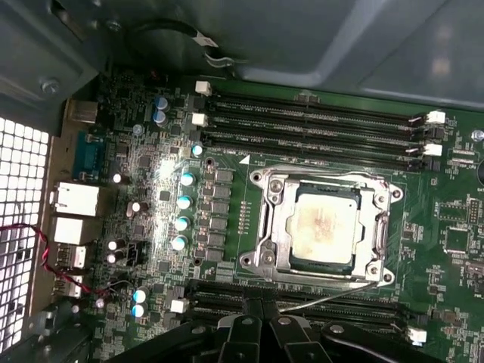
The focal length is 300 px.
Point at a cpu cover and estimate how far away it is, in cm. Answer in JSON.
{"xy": [276, 219], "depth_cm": 19.2}
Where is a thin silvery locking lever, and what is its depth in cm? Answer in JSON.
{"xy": [333, 297], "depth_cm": 19.4}
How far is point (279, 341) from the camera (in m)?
0.099
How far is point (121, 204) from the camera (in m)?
0.197
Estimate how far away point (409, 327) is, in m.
0.182
